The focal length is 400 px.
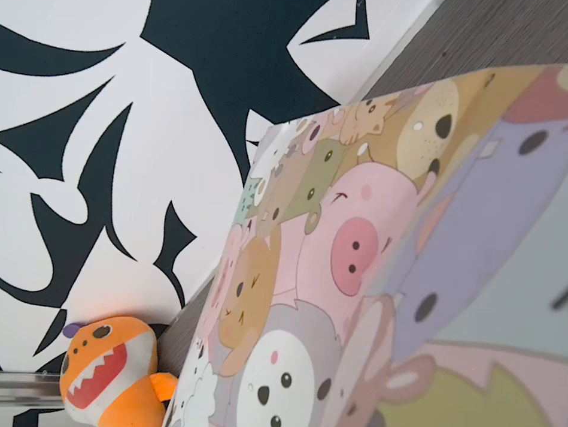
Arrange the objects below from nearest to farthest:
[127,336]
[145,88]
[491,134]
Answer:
[491,134] < [145,88] < [127,336]

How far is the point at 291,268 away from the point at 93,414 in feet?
1.34

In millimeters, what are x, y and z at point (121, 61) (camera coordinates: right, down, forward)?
(-131, -114, 355)

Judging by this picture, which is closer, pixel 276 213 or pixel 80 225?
pixel 276 213

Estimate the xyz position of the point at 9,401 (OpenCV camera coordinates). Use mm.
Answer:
(-369, 241, 564)

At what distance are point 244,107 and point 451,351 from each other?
0.37m

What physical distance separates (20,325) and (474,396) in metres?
0.59

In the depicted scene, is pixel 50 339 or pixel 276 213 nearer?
pixel 276 213

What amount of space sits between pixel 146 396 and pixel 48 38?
1.152 ft

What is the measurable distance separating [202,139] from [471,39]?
25.6cm

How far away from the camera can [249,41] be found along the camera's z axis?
36.9cm

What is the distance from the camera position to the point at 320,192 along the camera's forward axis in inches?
7.28

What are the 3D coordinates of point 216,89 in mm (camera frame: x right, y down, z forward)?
(-59, -105, 389)

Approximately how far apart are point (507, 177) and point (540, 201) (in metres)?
0.01

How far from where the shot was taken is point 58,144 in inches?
15.16

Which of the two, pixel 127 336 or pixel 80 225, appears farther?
pixel 127 336

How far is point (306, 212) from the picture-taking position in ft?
0.62

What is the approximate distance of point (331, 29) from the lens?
0.38m

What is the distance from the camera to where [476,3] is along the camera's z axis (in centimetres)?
31.8

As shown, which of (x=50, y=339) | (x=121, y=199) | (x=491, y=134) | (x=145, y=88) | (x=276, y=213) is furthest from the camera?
(x=50, y=339)

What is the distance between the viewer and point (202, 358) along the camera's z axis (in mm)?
225

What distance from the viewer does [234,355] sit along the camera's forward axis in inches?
7.68

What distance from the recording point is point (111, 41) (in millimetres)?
343
